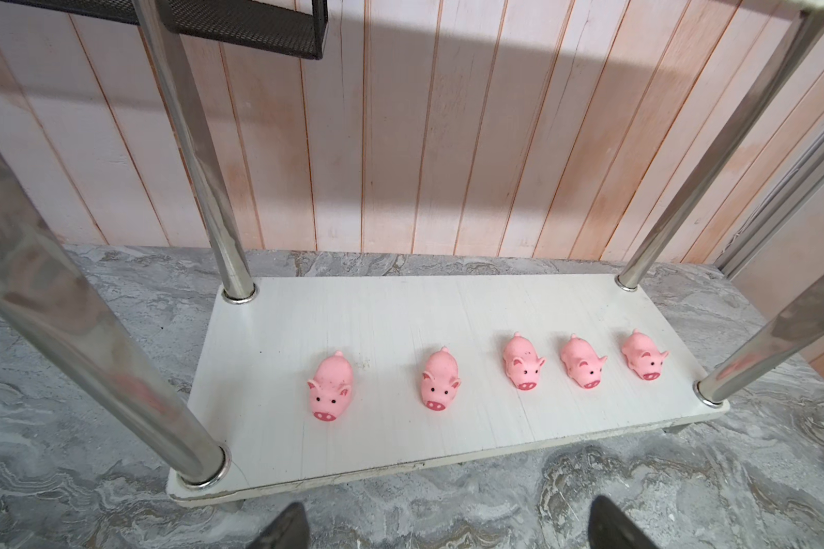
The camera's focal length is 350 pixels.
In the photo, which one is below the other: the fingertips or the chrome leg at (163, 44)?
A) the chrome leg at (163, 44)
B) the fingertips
B)
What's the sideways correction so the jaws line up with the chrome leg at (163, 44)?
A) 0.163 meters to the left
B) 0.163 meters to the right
A)
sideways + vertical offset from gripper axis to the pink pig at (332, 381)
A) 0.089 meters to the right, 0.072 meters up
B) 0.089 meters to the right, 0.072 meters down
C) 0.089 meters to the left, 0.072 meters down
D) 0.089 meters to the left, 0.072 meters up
C)
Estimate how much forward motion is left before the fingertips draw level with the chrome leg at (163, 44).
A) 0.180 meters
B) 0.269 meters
A)
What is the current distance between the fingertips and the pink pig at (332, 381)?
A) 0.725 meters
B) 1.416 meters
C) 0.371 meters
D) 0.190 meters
D)
